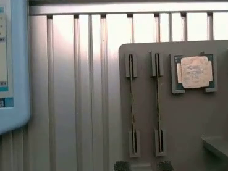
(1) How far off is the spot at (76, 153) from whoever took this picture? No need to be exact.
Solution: About 361 mm.
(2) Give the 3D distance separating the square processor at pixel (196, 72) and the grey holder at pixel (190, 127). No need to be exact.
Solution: About 80 mm.
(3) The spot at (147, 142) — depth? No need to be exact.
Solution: About 349 mm.
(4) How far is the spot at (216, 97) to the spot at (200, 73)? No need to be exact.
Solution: About 46 mm.
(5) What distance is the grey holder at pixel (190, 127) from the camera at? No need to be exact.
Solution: About 348 mm.
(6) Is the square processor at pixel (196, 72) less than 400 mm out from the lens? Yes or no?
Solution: Yes.
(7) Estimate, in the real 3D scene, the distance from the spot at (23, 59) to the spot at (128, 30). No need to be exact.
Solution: About 154 mm.
